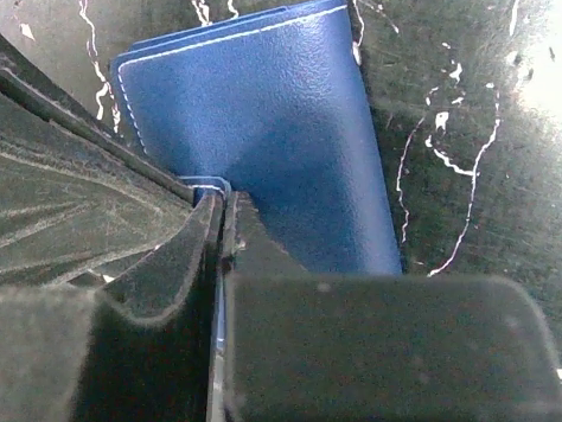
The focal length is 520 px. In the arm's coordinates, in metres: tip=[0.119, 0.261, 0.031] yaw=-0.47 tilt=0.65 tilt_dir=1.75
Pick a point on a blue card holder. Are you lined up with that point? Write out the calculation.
Blue card holder: pixel (242, 94)
Going straight down, the gripper lands at: (256, 174)
Gap right in the picture ≈ 0.003 m
Gap up in the picture ≈ 0.032 m
Picture right, in the arm's axes = (cos(yaw), sin(yaw)) = (cos(-0.47), sin(-0.47)) = (0.892, -0.453)
Picture up, in the arm's axes = (-sin(yaw), cos(yaw)) = (0.453, 0.892)
Move = gap right · picture right + gap up · picture up = 0.003 · (0.892, -0.453) + 0.032 · (0.453, 0.892) = (0.017, 0.027) m
Target = tip + move = (0.119, 0.261) + (0.017, 0.027) = (0.136, 0.288) m
Length of the move = √(0.017² + 0.027²) = 0.032 m
Lined up (within 0.02 m)? 0.032 ≥ 0.02, so no
